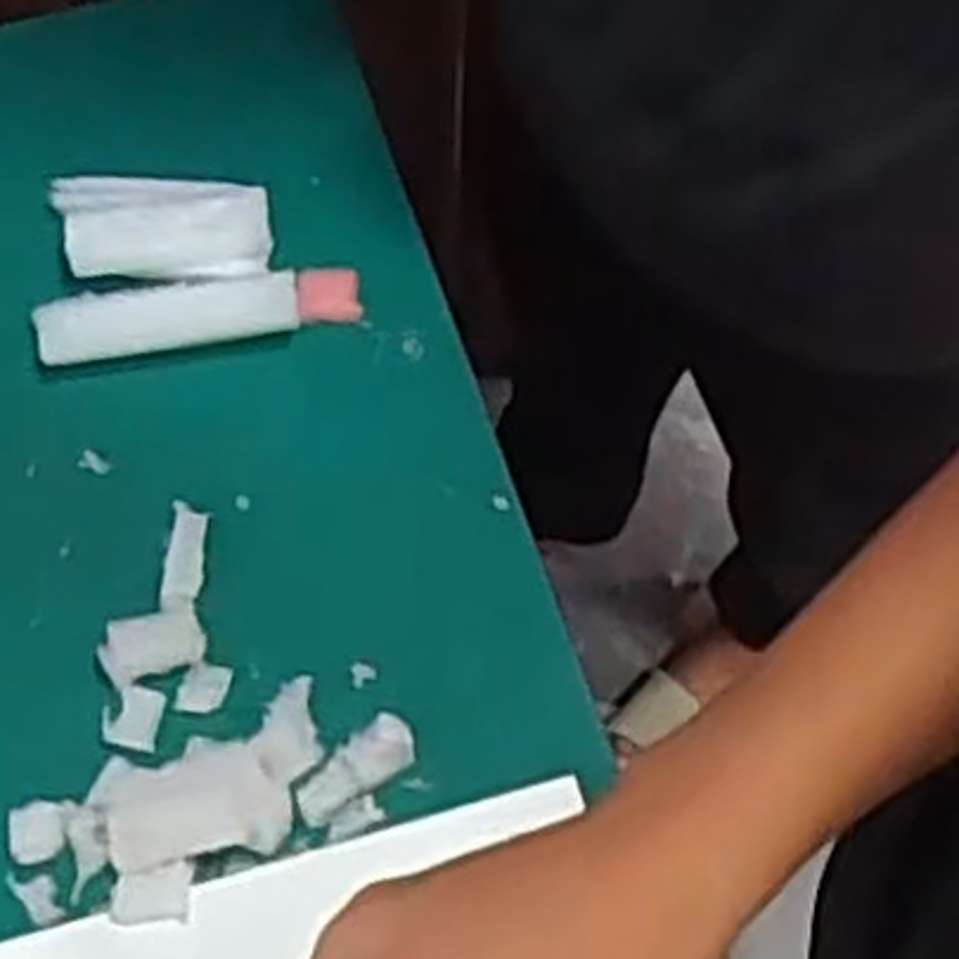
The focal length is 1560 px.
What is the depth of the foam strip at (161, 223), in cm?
84.6
